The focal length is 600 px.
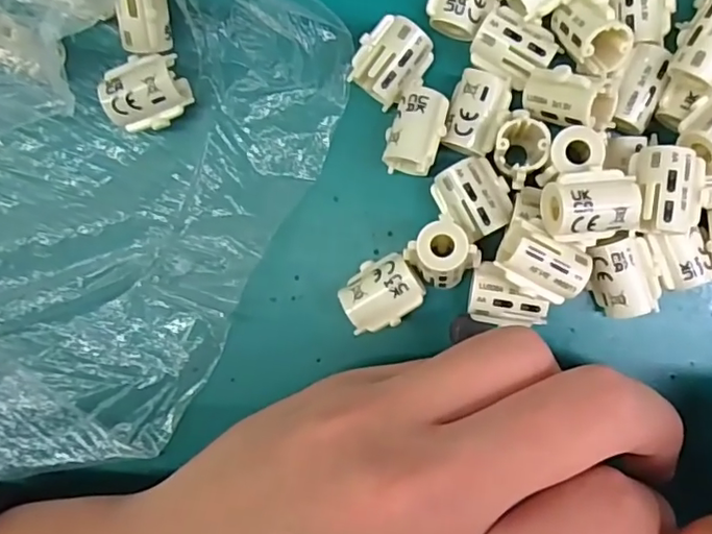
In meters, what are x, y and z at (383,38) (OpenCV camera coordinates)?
(0.008, -0.063, 0.163)

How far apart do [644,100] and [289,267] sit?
0.112 meters

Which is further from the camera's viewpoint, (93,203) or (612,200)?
(93,203)

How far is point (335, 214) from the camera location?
0.595ft

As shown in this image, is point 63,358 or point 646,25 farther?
point 63,358

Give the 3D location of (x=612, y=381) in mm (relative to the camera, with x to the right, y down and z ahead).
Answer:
(58, 26, 131)

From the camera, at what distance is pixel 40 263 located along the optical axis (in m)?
0.195

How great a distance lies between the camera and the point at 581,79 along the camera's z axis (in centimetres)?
14.6

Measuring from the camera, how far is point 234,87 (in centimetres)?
18.0

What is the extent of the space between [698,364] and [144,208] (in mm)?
169

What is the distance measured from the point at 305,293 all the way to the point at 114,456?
75mm

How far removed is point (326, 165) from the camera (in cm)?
18.0

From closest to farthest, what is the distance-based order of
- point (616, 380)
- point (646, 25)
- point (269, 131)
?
point (616, 380) → point (646, 25) → point (269, 131)

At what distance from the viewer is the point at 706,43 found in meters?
0.138

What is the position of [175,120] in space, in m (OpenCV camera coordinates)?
(-0.053, -0.043, 0.183)

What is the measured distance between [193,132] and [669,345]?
0.508 feet

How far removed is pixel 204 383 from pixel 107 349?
31 mm

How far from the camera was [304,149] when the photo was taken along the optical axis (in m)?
0.180

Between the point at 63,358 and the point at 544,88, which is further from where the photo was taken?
the point at 63,358

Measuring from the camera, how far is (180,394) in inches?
7.56

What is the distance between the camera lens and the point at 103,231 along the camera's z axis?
18.7 cm

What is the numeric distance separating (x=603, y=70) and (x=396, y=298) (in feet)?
0.272

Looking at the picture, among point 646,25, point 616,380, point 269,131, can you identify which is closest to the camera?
point 616,380
